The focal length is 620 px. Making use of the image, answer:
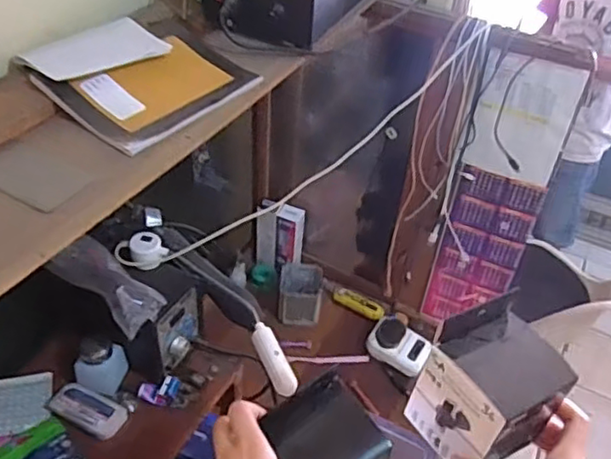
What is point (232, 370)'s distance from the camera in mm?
916

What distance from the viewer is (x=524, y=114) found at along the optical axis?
101.0 cm

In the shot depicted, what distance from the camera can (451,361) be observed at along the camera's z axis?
1.534 feet

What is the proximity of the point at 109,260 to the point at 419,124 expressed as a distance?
54.1 cm

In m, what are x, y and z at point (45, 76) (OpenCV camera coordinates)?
(-0.283, -0.167, 0.668)

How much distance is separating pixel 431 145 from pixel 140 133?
56.4cm

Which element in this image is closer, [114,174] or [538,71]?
[114,174]

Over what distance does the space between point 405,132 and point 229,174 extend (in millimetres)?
429

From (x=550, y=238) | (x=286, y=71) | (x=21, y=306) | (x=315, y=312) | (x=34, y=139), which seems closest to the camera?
(x=34, y=139)

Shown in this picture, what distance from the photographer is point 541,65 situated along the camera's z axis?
0.952 m

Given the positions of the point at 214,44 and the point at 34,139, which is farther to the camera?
the point at 214,44

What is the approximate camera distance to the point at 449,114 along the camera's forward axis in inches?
39.91

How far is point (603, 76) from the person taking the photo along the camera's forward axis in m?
2.059

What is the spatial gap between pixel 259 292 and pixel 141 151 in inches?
34.60

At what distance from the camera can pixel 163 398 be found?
2.794ft

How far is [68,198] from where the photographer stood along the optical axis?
1.905ft

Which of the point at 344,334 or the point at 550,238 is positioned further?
the point at 550,238

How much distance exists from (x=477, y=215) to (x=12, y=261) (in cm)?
87.4

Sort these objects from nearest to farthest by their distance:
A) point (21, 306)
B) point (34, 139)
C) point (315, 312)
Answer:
point (34, 139) < point (21, 306) < point (315, 312)

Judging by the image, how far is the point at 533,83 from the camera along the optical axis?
3.187 ft

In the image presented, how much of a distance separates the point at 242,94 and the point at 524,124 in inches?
20.71

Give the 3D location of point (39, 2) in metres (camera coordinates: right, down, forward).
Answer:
(-0.362, -0.308, 0.834)

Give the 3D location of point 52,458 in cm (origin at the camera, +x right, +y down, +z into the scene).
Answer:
(-32.1, 29.0, 78.3)
